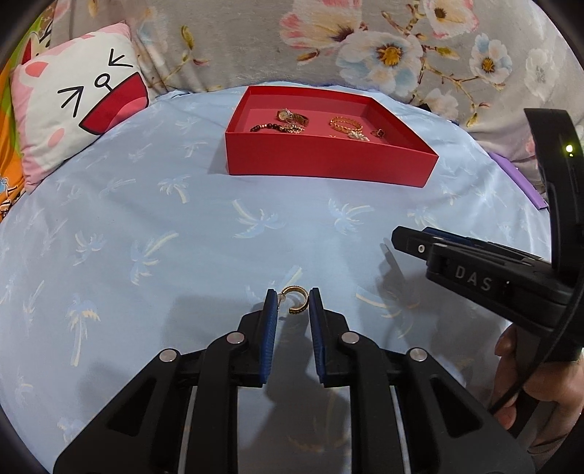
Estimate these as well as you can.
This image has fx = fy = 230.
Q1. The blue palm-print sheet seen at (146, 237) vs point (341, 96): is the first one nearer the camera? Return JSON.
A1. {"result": true}

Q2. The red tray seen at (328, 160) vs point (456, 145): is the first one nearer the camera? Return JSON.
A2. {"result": true}

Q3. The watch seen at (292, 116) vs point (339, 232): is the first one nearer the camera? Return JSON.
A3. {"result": false}

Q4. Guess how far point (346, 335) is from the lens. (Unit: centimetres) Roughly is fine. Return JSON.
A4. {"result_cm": 8}

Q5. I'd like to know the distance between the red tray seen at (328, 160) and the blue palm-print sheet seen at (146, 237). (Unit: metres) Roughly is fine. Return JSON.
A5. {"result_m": 0.18}

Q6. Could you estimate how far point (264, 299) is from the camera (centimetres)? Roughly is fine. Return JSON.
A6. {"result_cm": 14}

